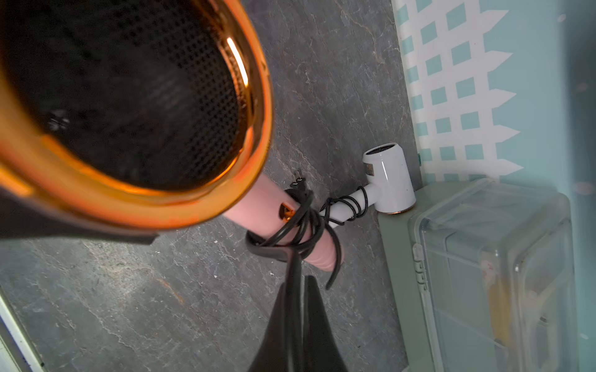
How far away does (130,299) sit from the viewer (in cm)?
29.6

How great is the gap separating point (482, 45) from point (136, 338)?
70.7 cm

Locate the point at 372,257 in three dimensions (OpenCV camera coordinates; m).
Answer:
(0.172, 0.156, 0.453)

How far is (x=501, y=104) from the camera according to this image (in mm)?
364

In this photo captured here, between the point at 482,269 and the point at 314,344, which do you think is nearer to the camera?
the point at 314,344

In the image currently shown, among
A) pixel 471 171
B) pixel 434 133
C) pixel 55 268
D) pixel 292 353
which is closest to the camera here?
pixel 292 353

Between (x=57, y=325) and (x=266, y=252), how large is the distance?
0.340 m

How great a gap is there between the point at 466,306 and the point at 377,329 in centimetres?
22.1

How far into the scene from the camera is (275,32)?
348mm

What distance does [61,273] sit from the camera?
0.875 feet

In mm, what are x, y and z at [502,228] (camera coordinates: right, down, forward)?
(283, 62, 281)

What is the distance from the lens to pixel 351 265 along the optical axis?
1.429 feet

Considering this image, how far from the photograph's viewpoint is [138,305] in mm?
300

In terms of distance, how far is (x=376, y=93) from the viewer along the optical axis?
0.431 metres

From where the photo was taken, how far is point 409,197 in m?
0.382

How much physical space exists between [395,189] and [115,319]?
472mm

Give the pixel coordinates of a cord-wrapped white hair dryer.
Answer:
(389,180)

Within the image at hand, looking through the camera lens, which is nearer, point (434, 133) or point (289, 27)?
point (289, 27)
